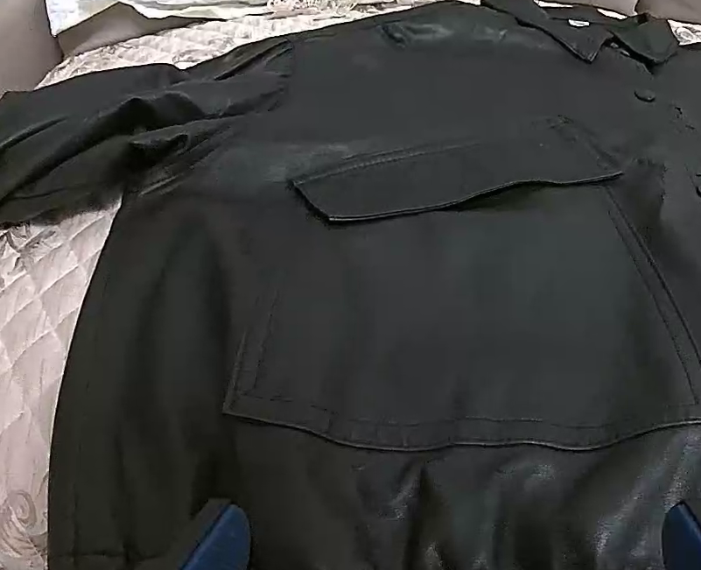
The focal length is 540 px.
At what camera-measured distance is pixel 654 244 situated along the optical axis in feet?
0.683

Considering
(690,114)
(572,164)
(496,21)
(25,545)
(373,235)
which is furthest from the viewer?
(496,21)

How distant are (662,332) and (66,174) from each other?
0.312m

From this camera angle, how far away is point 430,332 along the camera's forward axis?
0.601 ft

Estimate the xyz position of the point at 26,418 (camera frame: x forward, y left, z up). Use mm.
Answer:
(184, 134, -48)

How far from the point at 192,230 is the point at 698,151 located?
0.955ft

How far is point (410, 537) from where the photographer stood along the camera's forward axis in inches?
5.15

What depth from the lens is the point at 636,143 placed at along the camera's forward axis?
10.85 inches

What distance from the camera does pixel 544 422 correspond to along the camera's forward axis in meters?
0.152

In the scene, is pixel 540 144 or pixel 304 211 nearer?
pixel 304 211

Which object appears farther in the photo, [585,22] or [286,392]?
[585,22]

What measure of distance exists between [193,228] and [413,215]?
0.099 meters

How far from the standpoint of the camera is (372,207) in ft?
0.769

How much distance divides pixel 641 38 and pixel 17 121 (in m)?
0.501

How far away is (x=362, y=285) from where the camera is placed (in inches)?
7.94

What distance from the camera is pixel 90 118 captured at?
0.966 feet

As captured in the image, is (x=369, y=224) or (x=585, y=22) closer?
(x=369, y=224)

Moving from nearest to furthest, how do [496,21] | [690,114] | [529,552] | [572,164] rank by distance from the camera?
[529,552] < [572,164] < [690,114] < [496,21]

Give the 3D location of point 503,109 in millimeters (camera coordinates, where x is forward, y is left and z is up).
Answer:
(304, -89, 109)

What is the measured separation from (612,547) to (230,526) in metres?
0.100

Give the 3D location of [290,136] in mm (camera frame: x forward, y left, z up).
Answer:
(284, 35, 81)

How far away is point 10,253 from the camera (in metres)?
0.264

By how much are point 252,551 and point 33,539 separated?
0.093 m
